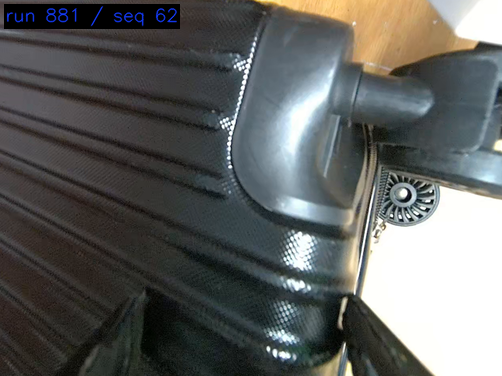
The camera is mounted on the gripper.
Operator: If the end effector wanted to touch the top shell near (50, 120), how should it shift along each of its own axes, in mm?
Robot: 83 to the left, 45 up and 53 forward
